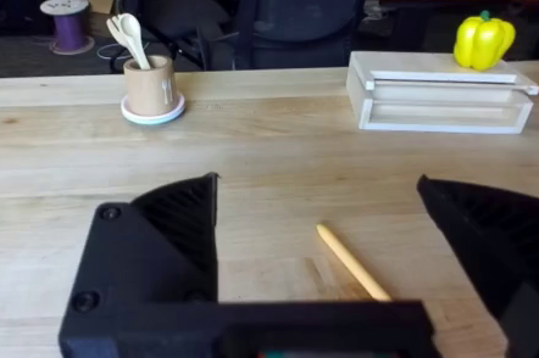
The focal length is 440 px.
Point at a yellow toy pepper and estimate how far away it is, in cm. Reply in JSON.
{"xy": [487, 34], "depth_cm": 49.7}
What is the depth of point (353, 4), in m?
1.321
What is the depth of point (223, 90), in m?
0.551
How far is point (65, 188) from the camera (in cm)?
42.0
